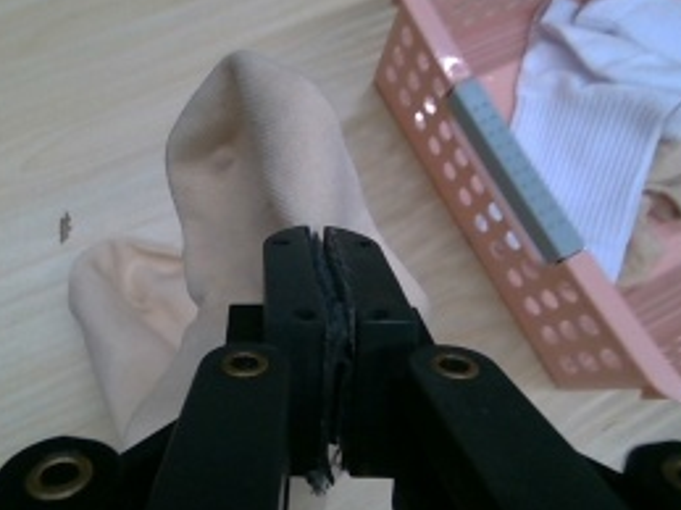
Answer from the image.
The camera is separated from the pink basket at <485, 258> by 11.7 inches.
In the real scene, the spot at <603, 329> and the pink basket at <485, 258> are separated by 3.3 inches, point to point.
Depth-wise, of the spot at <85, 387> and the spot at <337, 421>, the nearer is the spot at <337, 421>.
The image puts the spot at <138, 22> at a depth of 12.1 inches.
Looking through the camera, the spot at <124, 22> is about 12.0 inches away.
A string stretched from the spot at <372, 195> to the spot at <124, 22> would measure 6.7 inches.
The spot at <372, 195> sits 11.9 inches from the camera.
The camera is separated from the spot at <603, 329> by 8.7 inches.
